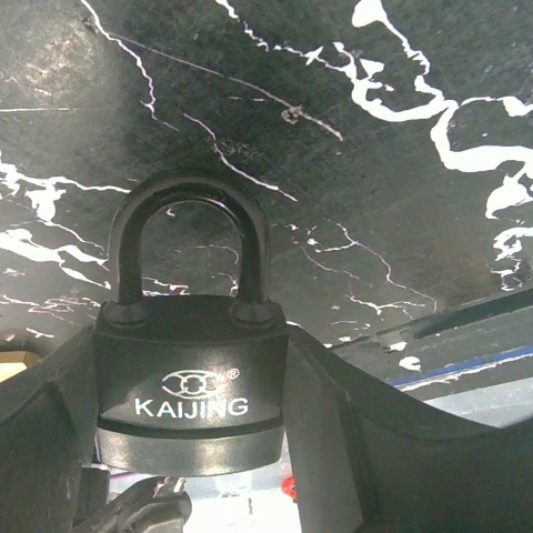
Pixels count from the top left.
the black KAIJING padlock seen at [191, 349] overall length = 0.086 m
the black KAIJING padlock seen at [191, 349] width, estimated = 0.053 m
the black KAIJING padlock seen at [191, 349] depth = 0.125 m
